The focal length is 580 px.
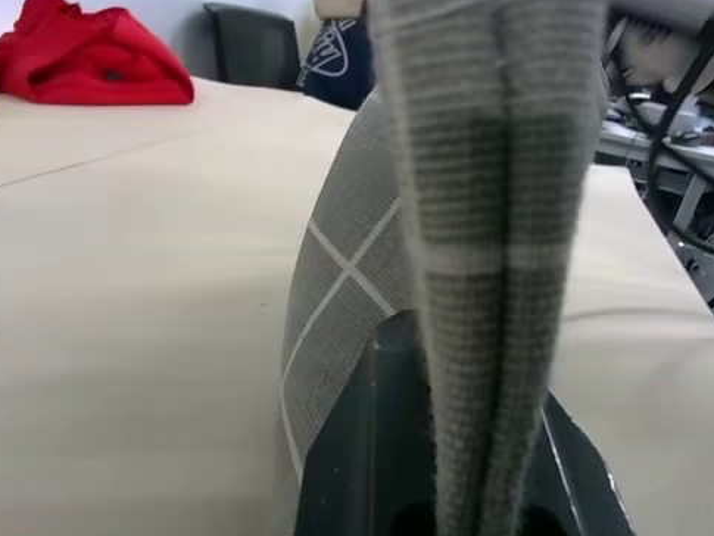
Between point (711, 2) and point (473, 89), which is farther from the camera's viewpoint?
point (711, 2)

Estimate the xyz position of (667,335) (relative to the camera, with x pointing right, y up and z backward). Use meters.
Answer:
(0.170, -0.036, -0.306)

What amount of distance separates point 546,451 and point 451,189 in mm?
31

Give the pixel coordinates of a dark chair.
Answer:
(251, 43)

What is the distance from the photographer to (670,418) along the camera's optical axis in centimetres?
23.5

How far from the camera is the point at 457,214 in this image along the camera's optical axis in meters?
0.06

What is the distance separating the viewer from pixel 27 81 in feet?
1.73

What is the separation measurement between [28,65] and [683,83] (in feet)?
1.71

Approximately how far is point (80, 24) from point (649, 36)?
0.52 m

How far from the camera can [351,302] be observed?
112mm

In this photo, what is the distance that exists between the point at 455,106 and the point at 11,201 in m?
0.33

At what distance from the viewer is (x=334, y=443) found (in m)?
0.07

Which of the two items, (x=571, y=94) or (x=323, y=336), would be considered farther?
(x=323, y=336)

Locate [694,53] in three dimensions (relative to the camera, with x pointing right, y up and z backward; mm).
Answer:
(146, 93, -246)

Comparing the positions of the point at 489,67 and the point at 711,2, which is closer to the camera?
the point at 489,67

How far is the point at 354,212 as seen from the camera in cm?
11.7

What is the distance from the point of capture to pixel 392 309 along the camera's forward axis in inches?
3.96

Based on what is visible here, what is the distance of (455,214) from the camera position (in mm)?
61
